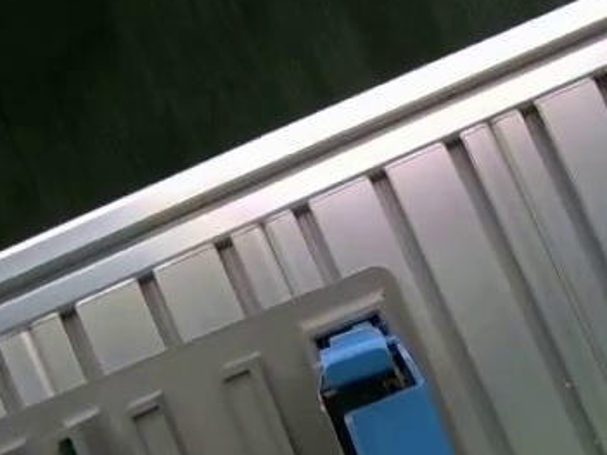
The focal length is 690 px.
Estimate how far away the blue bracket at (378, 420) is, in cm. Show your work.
True span ≈ 2.1 cm
Edge pixels: (350, 434), (430, 396)
Span in the image = sqrt((430 - 350)^2 + (434 - 396)^2) = 89 px
Distance = focal length * true span / span in the image = 690 * 2.1 / 89 = 16.3 cm
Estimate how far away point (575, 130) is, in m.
0.331
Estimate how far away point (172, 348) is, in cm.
31.3
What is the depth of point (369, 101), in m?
0.329
